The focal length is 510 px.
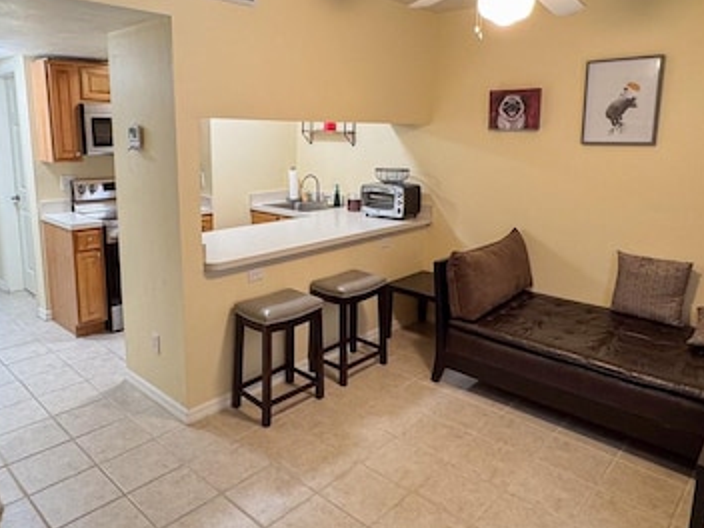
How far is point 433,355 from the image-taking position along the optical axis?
388 centimetres

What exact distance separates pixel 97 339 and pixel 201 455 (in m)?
1.92

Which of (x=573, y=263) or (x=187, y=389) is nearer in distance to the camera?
(x=187, y=389)

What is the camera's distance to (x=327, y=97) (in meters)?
3.28

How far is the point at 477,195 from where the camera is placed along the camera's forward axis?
404 centimetres

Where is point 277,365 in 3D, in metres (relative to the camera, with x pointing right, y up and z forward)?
(-0.50, -0.64, 3.34)

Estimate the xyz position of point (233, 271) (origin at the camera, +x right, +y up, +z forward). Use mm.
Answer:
(-705, -31, 2944)

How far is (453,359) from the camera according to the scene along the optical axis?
3.33 metres

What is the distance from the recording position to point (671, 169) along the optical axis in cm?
317

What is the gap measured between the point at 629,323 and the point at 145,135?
3.11 m

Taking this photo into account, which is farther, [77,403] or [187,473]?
[77,403]

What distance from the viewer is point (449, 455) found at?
2730mm

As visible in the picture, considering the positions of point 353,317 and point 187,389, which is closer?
point 187,389

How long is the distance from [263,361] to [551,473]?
157 centimetres

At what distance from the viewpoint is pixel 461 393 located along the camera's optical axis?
336 cm

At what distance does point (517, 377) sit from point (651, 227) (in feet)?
4.36

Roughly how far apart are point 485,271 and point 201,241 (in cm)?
177

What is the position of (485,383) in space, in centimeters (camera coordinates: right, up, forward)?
(83, -74, 333)

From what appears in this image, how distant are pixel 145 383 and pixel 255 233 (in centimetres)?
122

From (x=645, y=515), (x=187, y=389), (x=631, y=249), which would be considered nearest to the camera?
(x=645, y=515)

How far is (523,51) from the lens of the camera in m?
3.56

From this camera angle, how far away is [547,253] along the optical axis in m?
3.76

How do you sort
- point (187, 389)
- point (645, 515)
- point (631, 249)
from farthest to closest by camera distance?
point (631, 249)
point (187, 389)
point (645, 515)
